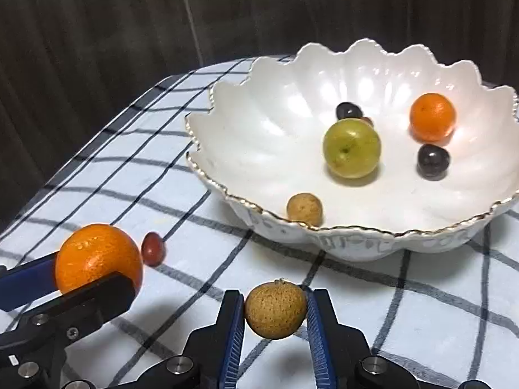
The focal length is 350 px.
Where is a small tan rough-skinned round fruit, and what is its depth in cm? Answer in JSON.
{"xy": [277, 305], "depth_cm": 11.5}
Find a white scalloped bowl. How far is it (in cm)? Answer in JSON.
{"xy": [258, 141], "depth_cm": 32.6}
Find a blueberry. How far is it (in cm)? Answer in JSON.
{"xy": [432, 158], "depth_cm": 25.5}
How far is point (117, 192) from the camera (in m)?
0.323
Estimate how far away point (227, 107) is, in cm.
31.4
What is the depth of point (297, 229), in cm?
18.3
